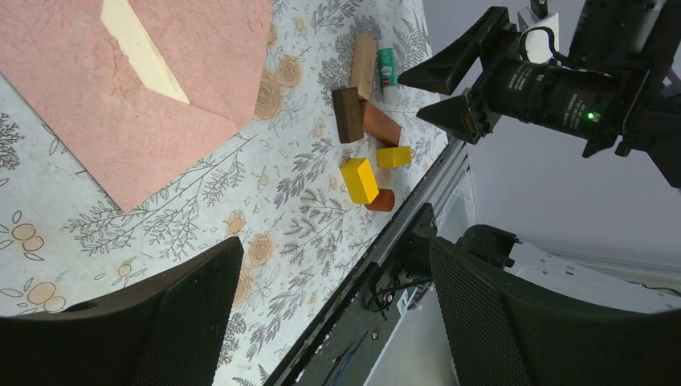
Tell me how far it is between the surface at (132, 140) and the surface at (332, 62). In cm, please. My estimate is 23.2 cm.
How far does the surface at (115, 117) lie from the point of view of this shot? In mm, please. It's roughly 219 mm from the lens.
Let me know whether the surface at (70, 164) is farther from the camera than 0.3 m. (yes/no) No.
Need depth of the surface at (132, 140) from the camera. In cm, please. 22.8 cm or so.
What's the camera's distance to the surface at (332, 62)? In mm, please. Looks like 384 mm.
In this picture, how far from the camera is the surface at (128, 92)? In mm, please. Around 223 mm.
